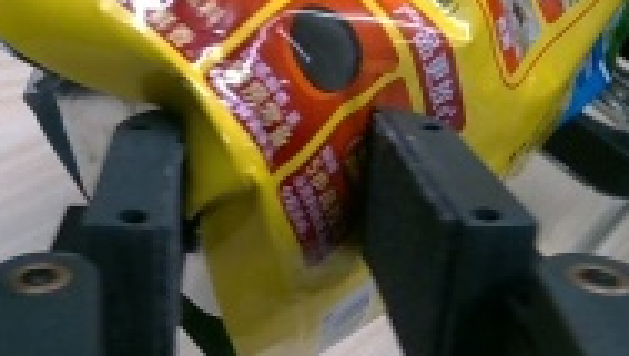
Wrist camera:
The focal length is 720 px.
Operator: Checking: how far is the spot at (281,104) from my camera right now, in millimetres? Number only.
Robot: 102
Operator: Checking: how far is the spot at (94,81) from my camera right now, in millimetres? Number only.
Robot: 106
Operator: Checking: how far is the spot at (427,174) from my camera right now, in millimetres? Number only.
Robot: 90
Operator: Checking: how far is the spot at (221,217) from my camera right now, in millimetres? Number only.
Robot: 103
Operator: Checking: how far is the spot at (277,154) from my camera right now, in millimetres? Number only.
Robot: 102
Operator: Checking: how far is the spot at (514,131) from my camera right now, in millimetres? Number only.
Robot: 141
